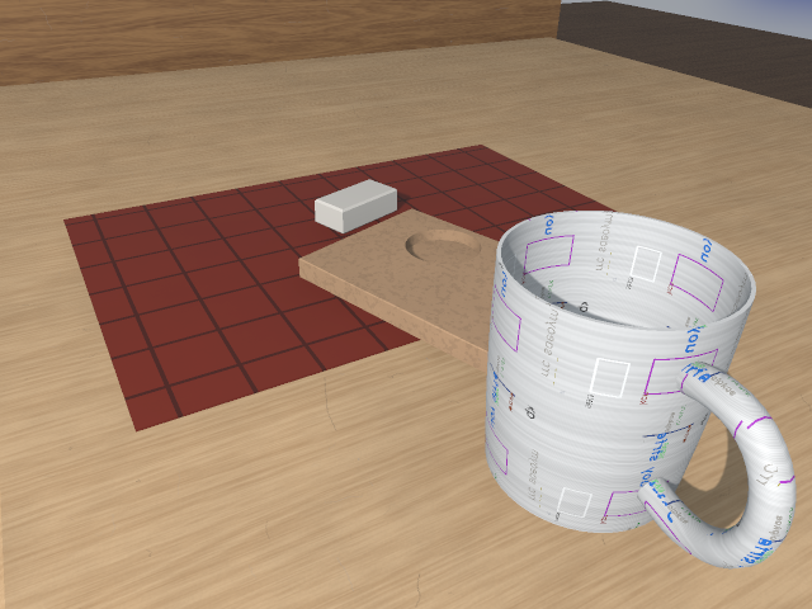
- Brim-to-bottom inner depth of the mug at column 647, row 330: 3.1 in
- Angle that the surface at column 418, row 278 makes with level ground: 0°
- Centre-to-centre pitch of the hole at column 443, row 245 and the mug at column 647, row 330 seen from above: 5.9 in
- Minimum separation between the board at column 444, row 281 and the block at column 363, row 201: 0.7 in
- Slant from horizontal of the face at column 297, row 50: 90°
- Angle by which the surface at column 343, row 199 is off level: 0°
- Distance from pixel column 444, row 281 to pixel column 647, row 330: 6.4 in
